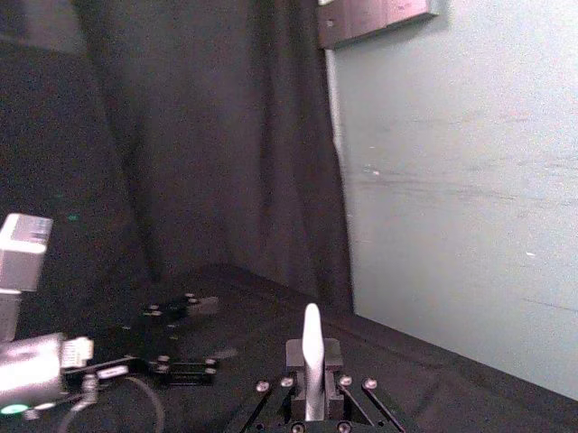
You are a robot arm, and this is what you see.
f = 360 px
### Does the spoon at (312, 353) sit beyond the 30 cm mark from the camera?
No.

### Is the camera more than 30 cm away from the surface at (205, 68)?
Yes.

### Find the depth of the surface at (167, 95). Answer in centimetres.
Approximately 73.3 cm.

